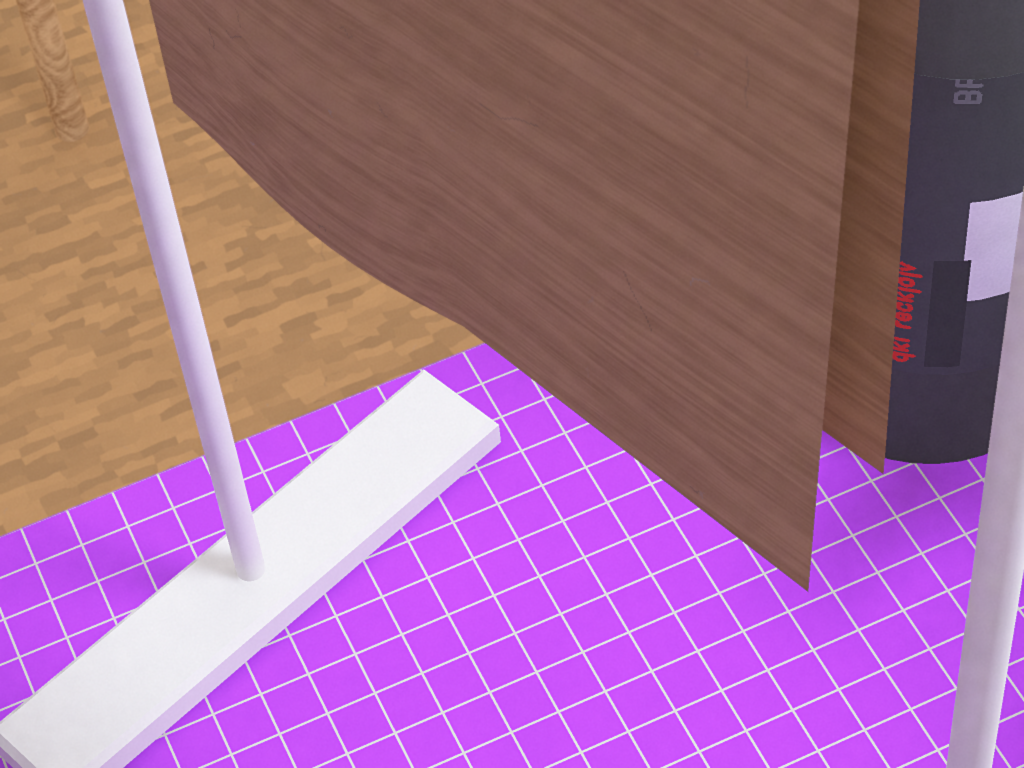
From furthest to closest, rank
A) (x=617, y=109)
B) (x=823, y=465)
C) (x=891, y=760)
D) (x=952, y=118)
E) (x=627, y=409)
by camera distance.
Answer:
1. (x=823, y=465)
2. (x=891, y=760)
3. (x=952, y=118)
4. (x=627, y=409)
5. (x=617, y=109)

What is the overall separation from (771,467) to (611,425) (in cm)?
4.3

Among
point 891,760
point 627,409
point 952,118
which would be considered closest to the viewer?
point 627,409

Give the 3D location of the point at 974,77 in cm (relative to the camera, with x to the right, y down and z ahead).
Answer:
(10.7, -7.1, 59.1)

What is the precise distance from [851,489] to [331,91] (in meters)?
0.30

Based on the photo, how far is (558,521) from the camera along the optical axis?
0.71 meters

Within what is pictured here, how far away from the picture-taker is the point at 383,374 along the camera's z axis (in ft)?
6.25

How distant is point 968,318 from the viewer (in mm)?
660

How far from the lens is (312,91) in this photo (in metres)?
0.46

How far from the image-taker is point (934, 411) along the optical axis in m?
0.69

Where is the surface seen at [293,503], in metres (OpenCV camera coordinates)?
(-0.060, 0.033, 0.701)

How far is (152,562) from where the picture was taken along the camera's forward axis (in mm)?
706

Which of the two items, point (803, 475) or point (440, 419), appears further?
point (440, 419)

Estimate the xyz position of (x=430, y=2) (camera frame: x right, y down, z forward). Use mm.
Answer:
(-13, -61, 408)

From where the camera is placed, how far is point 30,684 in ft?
2.25

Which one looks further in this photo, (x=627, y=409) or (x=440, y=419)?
(x=440, y=419)

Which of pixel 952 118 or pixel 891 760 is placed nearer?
pixel 952 118

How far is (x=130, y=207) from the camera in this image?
79.82 inches

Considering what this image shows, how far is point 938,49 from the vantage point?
1.923 feet

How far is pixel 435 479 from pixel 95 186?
138.7 centimetres

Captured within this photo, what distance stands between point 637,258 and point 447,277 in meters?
0.07

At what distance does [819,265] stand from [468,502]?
34.8cm

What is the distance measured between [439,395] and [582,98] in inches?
13.13
